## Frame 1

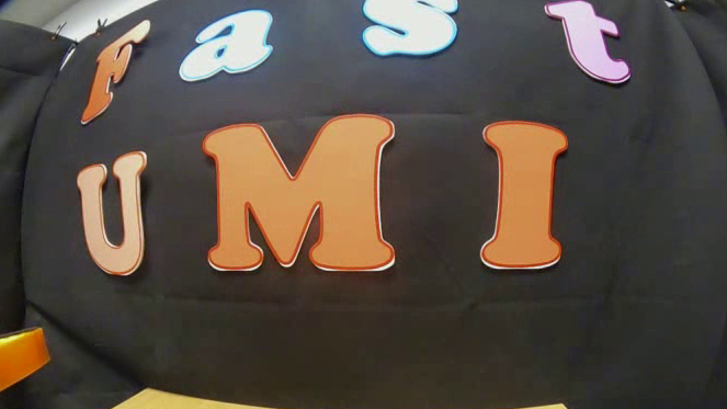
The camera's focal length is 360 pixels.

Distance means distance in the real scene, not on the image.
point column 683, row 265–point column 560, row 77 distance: 488 mm
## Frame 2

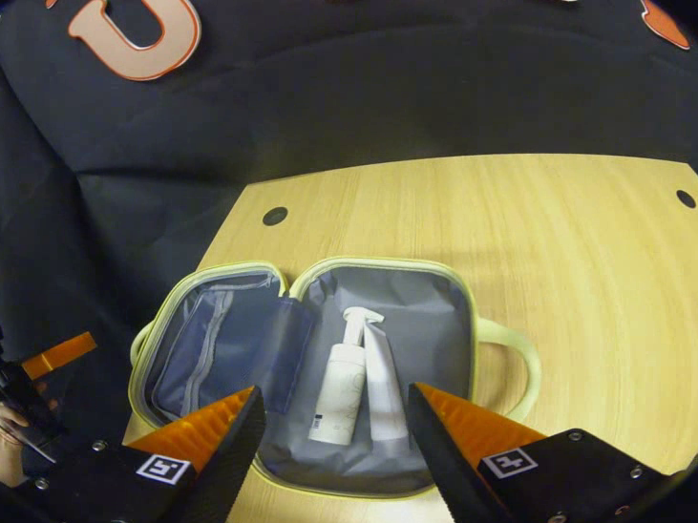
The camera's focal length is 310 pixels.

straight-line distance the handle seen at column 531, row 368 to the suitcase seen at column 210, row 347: 396 mm
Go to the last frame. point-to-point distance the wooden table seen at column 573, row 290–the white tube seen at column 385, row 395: 292 mm
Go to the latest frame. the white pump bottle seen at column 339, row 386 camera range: 292 mm
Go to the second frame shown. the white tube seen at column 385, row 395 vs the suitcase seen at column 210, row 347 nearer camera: the white tube
